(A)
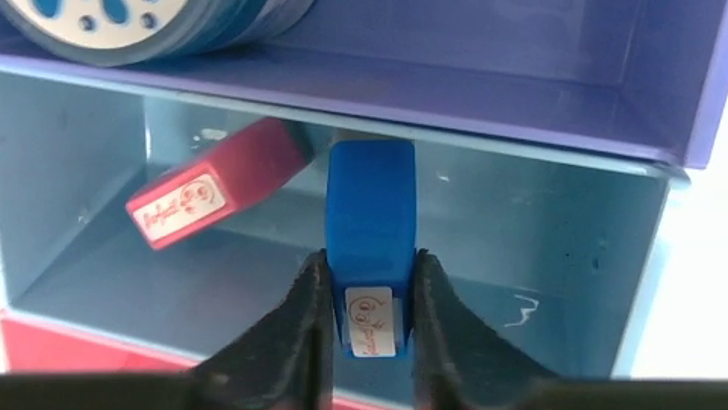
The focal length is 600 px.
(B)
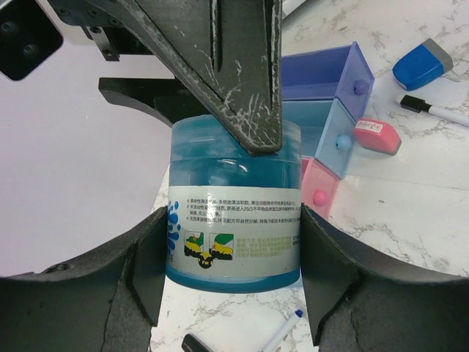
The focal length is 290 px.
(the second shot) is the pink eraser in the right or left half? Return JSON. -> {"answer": "right"}
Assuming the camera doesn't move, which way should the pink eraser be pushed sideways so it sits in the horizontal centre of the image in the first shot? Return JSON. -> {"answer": "right"}
